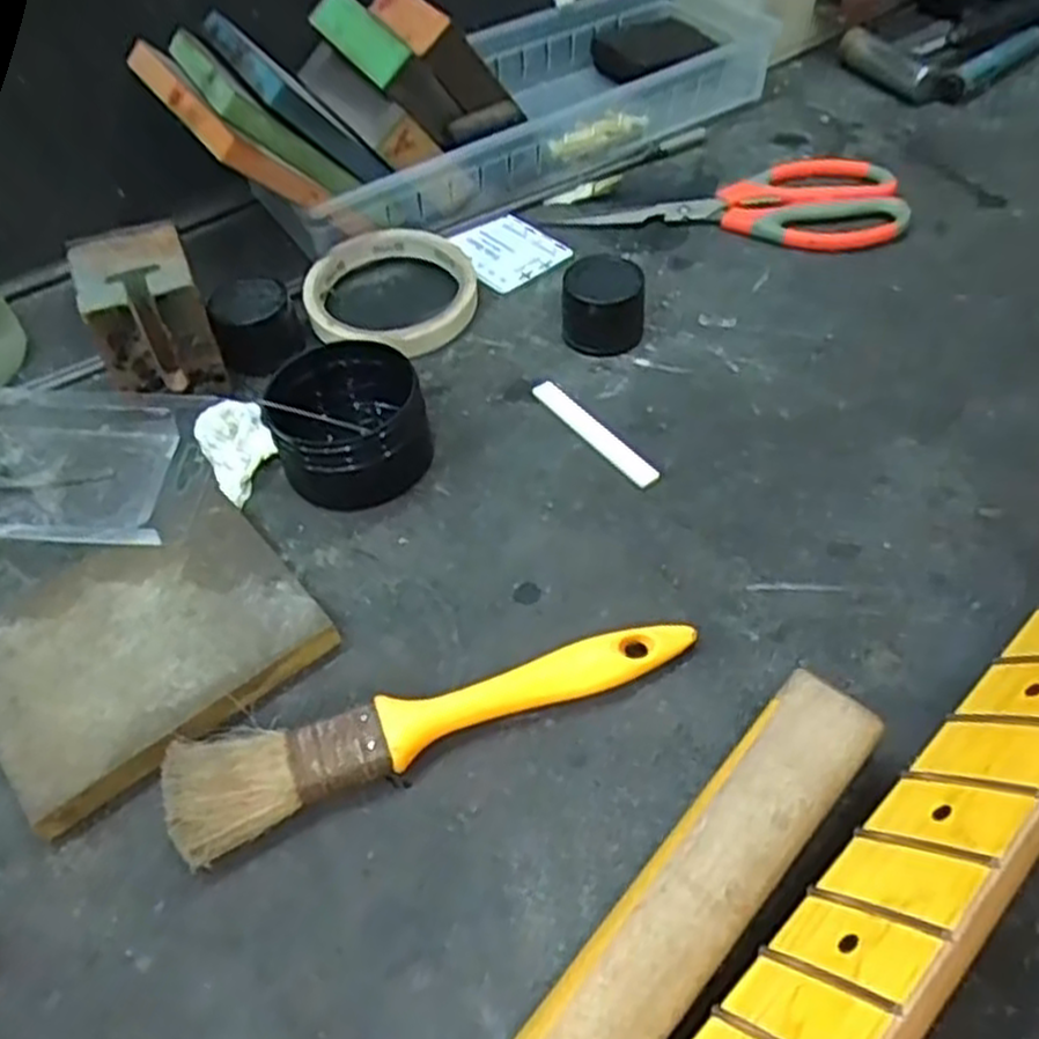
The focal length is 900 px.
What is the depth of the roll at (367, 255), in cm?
48.8
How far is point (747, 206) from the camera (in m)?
0.517
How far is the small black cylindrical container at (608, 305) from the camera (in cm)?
45.5
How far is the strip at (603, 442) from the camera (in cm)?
41.6
